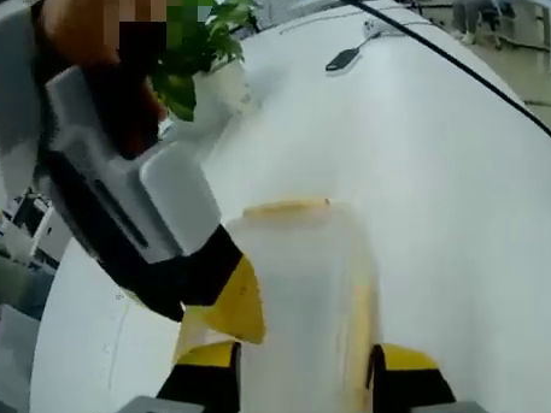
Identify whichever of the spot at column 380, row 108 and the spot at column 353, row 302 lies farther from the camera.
The spot at column 380, row 108 is further away.
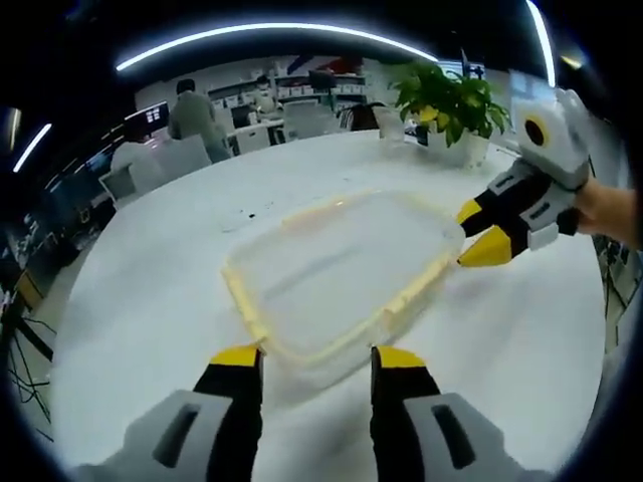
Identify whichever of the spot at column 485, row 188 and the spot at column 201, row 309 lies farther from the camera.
The spot at column 485, row 188 is further away.
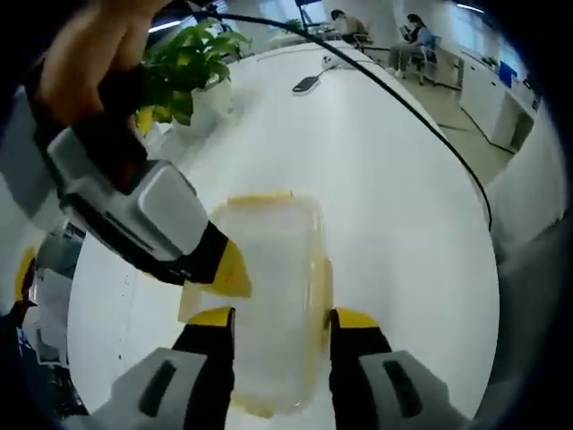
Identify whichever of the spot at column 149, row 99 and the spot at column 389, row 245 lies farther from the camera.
The spot at column 149, row 99 is further away.
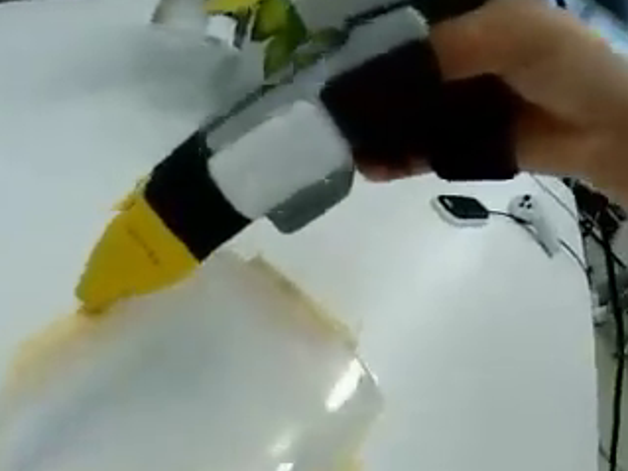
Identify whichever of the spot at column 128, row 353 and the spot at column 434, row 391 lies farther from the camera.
The spot at column 434, row 391 is further away.
